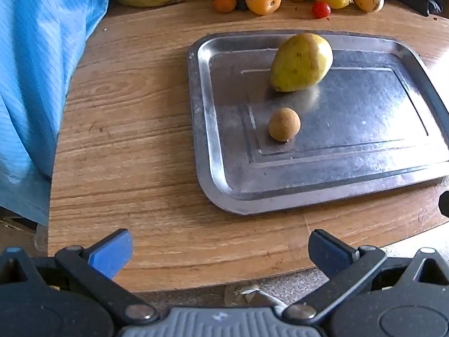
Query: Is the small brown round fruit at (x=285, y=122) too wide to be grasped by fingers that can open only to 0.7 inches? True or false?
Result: True
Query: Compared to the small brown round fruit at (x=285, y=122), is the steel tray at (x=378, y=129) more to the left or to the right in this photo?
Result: Right
